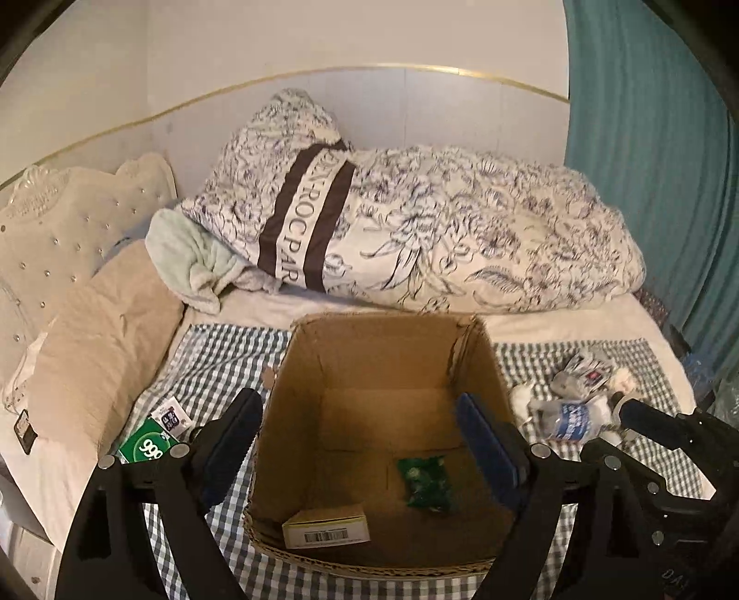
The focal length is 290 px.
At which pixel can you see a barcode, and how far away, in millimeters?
(327, 534), 177 millimeters

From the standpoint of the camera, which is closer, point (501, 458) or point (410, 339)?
point (501, 458)

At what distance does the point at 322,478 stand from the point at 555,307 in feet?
1.910

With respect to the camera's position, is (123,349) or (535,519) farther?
(123,349)

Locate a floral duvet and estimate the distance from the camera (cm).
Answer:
(462, 230), 53.3 cm

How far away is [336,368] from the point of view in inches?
15.63

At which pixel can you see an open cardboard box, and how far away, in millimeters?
(384, 350), 372 millimeters

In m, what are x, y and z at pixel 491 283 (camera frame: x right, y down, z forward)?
(0.236, -0.034, 0.521)

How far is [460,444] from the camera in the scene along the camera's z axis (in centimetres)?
34.3

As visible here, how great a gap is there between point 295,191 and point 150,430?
0.468m

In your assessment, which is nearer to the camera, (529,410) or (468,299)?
(529,410)

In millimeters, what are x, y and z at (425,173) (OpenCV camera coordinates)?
(136, -305, 630)

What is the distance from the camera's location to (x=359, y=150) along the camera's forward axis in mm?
862

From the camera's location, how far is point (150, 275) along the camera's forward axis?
508 millimetres

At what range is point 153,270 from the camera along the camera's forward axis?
1.696 ft

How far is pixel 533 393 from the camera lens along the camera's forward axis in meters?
0.405

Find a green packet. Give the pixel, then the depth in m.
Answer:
(425, 483), 0.283 m

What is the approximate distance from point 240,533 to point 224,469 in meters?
0.309

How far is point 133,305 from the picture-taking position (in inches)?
17.63

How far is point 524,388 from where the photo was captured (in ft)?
1.209

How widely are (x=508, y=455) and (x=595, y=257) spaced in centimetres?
72.7
